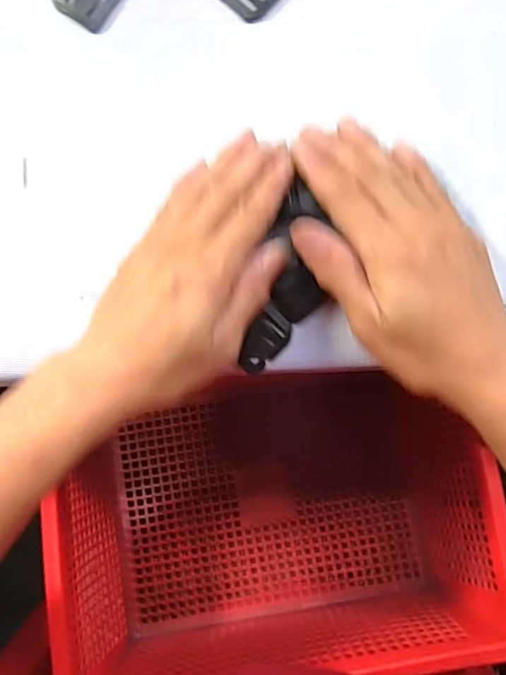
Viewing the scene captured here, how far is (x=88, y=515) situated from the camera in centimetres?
40.4

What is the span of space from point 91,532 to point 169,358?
0.223 metres

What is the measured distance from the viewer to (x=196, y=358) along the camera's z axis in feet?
0.832

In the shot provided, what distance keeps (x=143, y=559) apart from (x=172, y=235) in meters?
0.297

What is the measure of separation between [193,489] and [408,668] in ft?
0.661

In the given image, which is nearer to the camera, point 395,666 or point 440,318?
point 440,318

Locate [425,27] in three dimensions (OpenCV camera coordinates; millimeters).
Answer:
(94, -169, 302)

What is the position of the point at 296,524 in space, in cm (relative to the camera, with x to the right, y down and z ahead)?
(3.6, 15.6, 46.2)

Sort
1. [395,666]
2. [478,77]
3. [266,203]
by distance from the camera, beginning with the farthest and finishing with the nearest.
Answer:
[395,666]
[478,77]
[266,203]

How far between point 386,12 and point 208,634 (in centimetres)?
44.2

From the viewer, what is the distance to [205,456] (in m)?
0.464

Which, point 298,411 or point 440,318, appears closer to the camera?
point 440,318

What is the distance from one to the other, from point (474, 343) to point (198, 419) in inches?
10.80

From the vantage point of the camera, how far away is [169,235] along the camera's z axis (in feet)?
0.868

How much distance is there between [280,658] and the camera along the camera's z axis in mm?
372

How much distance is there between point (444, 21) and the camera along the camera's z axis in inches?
11.83

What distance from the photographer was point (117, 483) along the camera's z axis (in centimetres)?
45.0

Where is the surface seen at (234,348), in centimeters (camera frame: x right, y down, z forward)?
(-0.9, 0.5, 26.4)

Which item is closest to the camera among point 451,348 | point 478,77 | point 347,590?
point 451,348

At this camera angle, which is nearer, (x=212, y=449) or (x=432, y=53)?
(x=432, y=53)

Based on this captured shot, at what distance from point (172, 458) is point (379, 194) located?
290 millimetres

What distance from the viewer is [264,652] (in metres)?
0.383

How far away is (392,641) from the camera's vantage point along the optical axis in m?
0.370
